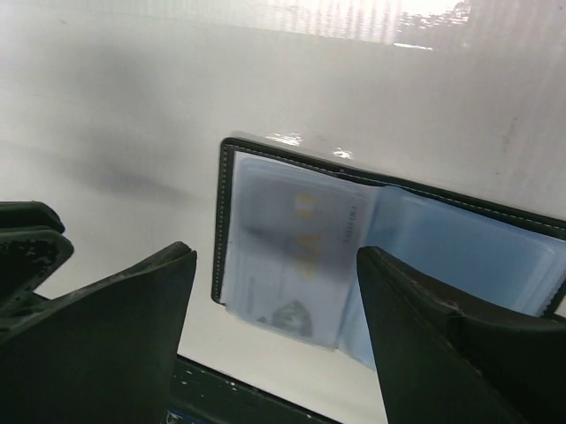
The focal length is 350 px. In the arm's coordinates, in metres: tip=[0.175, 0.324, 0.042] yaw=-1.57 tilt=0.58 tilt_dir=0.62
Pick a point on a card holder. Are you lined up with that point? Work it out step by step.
Card holder: at (297, 214)
Where the gripper would land: (292, 230)
Gap right in the picture ≈ 0.002 m
Gap up in the picture ≈ 0.009 m
Picture right, in the arm's axes = (cos(yaw), sin(yaw)) = (cos(-1.57), sin(-1.57)) = (0.001, -1.000)
Picture up, in the arm's axes = (-sin(yaw), cos(yaw)) = (1.000, 0.001)
Move = gap right × picture right + gap up × picture up = 0.002 × (0.001, -1.000) + 0.009 × (1.000, 0.001) = (0.009, -0.002) m
Goal = tip + move = (0.175, 0.324) + (0.009, -0.002) = (0.184, 0.322) m
Distance to move = √(0.009² + (-0.002)²) = 0.009 m
Lined up (within 0.02 m)? 0.009 < 0.02, so yes
